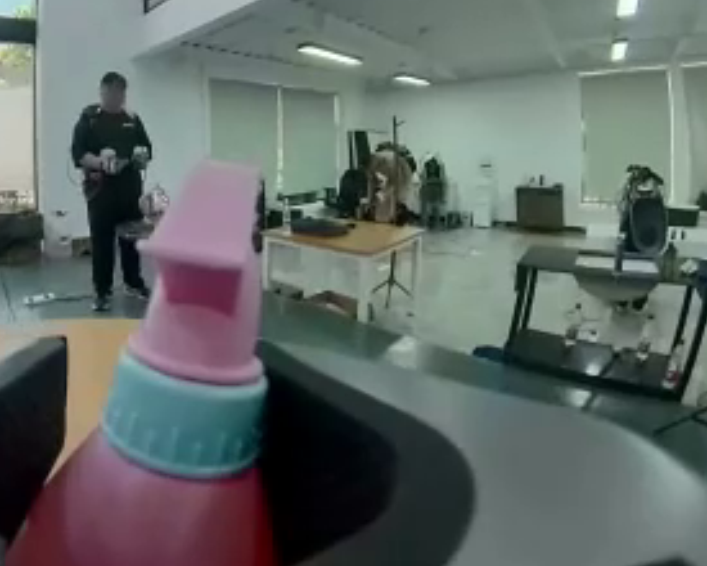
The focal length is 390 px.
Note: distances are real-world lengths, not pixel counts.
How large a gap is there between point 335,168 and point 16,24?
5.596 metres

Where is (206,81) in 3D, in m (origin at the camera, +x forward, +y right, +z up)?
(4.346, -1.739, 2.579)

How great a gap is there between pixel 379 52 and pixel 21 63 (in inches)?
179.23

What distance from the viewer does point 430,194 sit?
6.806 meters

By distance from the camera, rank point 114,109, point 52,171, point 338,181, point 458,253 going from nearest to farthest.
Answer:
point 114,109
point 52,171
point 458,253
point 338,181

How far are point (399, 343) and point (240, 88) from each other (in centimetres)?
425.3

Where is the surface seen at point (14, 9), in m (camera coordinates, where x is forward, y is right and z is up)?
(2.250, -3.313, 2.761)

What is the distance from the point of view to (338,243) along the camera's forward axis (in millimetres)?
2950

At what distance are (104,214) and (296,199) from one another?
4.410 metres

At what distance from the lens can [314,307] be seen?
2974mm

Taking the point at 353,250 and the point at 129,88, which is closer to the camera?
the point at 353,250

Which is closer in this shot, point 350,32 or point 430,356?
point 430,356

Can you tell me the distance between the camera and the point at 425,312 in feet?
12.268

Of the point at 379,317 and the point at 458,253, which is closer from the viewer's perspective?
the point at 379,317

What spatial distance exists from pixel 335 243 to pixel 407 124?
187.47 inches

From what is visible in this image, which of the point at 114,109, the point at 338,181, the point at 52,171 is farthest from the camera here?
the point at 338,181

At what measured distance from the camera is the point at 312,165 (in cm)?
652.3

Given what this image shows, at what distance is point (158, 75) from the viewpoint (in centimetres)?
373.7

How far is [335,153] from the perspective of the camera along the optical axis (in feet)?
22.616

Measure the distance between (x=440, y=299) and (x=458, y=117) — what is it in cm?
397.9

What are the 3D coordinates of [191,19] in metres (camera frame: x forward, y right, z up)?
(2.761, -1.284, 2.349)

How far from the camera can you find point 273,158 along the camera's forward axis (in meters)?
5.759

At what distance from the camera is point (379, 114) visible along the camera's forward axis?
6.868 meters
